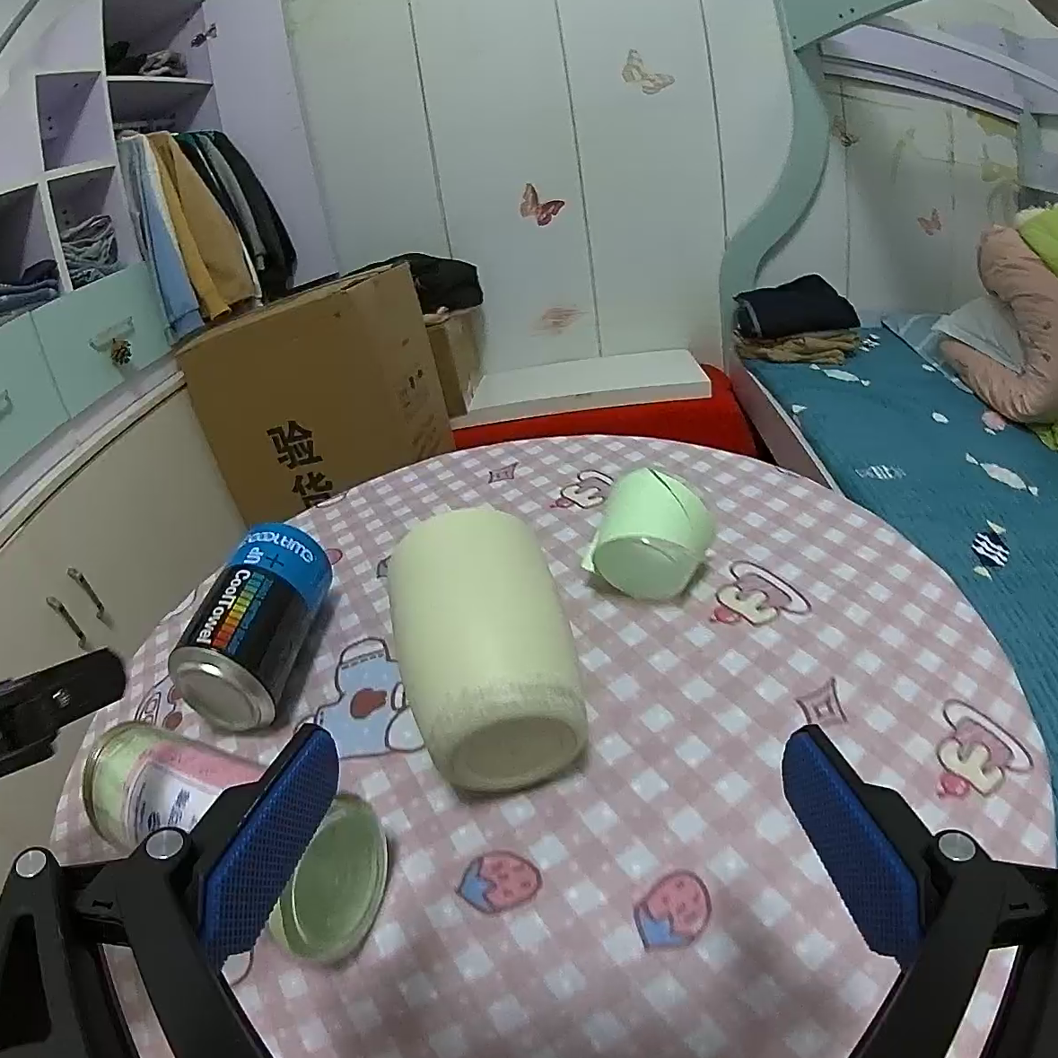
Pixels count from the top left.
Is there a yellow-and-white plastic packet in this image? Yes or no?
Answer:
no
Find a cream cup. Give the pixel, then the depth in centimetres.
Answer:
x=485, y=637, 19.8 centimeters
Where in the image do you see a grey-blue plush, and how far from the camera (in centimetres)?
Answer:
grey-blue plush not visible
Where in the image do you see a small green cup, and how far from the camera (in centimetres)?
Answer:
x=651, y=535, 26.5 centimeters
